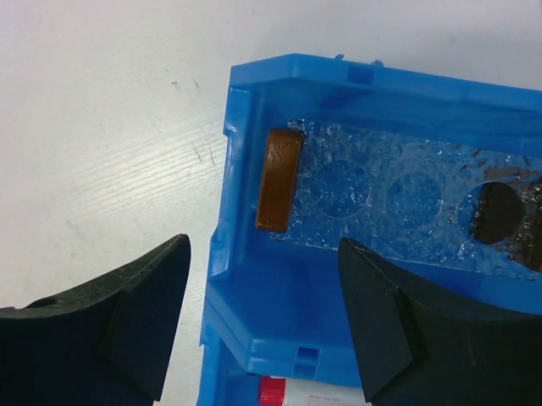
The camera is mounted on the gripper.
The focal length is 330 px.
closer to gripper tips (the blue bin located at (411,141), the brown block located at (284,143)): the brown block
